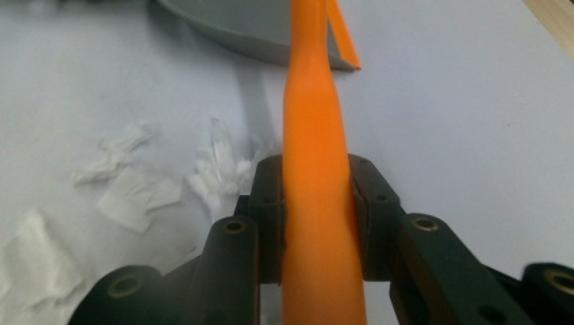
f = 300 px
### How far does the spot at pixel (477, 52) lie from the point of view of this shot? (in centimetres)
Roughly 24.1 centimetres from the viewpoint.

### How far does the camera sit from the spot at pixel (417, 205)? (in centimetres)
It's about 16.8 centimetres away.

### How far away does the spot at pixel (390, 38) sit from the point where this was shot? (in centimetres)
24.0 centimetres from the camera.

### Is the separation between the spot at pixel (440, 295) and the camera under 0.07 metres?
Yes

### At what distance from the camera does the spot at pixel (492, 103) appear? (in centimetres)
21.3 centimetres from the camera.

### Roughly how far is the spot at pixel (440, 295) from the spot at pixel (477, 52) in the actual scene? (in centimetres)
It comes to 25.8 centimetres.

